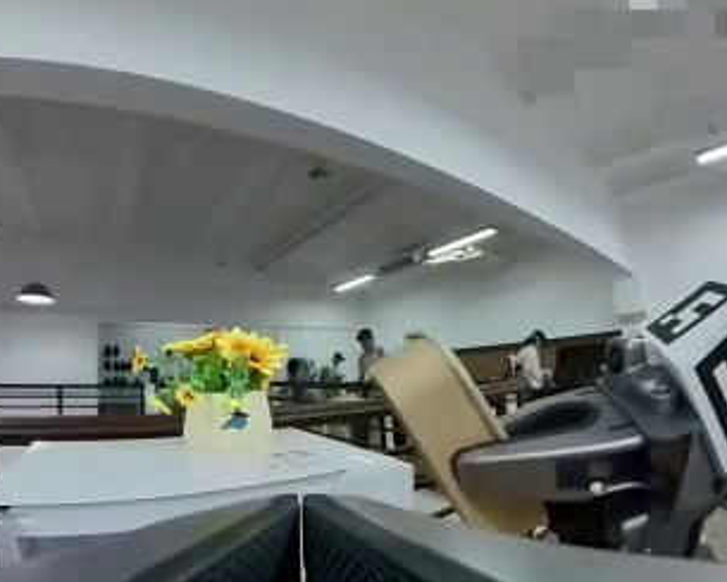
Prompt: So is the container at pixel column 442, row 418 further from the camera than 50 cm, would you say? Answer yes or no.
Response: no

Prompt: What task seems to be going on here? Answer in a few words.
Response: Gripping a curved tan object

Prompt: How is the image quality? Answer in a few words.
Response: Soft, with blocky compression artifacts

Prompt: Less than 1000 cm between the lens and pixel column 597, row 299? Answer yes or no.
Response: yes

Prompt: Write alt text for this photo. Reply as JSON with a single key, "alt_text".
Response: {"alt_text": "Wide-angle view from a gripper in a large white-walled room, with yellow flowers in a pale pot on a white surface and people in the background."}

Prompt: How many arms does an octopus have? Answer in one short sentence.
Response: An octopus has eight arms.

